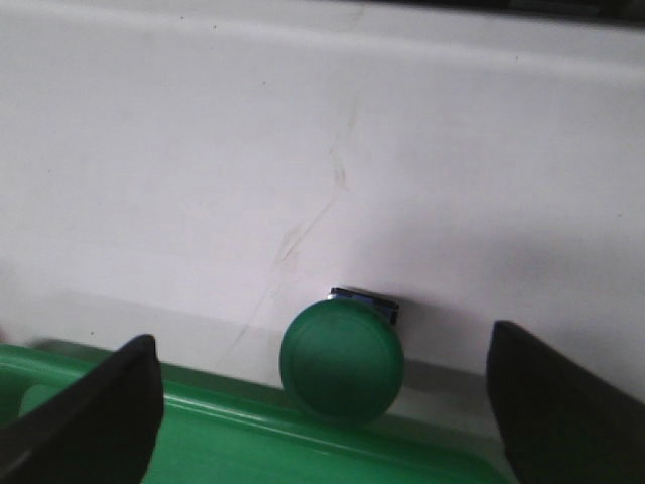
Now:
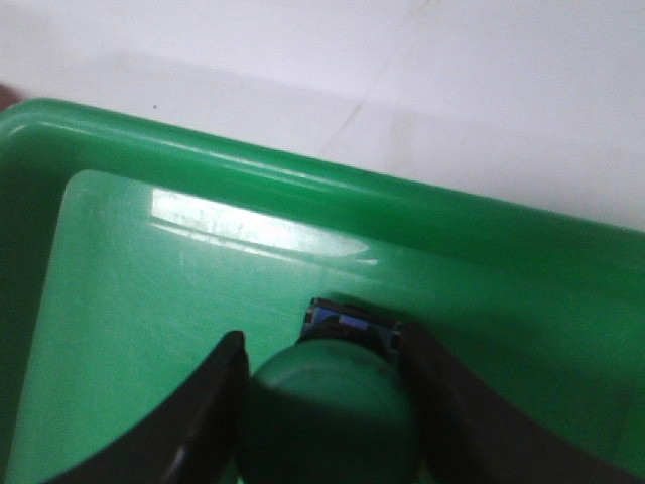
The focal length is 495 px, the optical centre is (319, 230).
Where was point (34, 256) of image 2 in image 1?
out of view
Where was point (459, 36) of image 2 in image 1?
[311, 279]
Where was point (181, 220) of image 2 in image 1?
hidden
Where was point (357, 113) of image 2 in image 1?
[242, 335]
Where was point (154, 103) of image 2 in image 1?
[91, 330]
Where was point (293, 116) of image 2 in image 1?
[196, 338]
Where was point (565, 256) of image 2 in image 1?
[378, 460]
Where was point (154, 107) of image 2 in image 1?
[91, 333]
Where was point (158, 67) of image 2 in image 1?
[95, 302]
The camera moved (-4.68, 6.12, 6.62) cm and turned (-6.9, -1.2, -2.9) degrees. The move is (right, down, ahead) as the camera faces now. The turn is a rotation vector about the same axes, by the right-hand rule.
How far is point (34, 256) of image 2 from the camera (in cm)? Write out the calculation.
Same point in image 1: out of view, so can't triangulate
Estimated depth: about 18.8 cm
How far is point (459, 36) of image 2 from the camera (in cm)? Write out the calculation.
Same point in image 1: (311, 279)
Lens distortion: small
Corrected for the turn = (311, 279) rotated by (6.9, 1.2, 2.9) degrees = (320, 219)
Parallax in y = 219 - 36 = 183 px
Pixels from centre = 219 - 230 = -11 px
Depth = (focal length * move down - pixels from centre * move ahead) / parallax = (495 * 6.12 - (-11) * 6.62) / 183 = (3029.4 - (-72.82)) / 183 = 3102.22 / 183 = 17.0 cm
